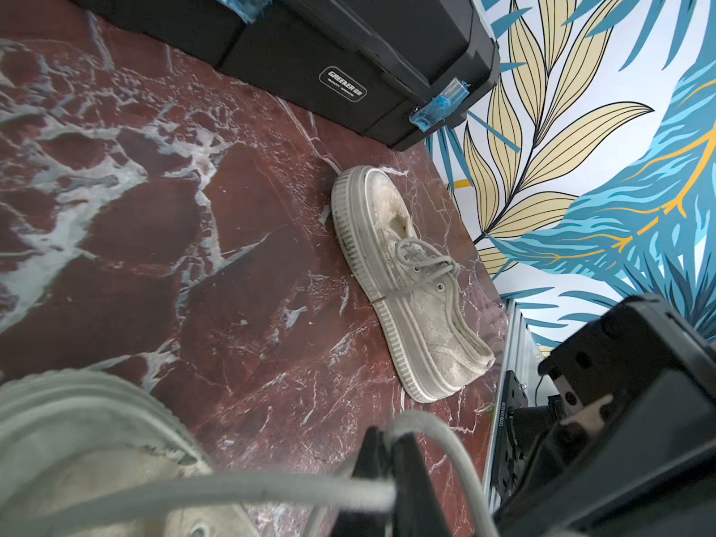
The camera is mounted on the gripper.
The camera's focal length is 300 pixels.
**For a 0.2 m opening, is the shoe seen at [404, 274] narrow enough? Yes or no?**
Yes.

**length the shoe seen at [404, 274] please
Give it in metres.**
Around 0.235 m long.

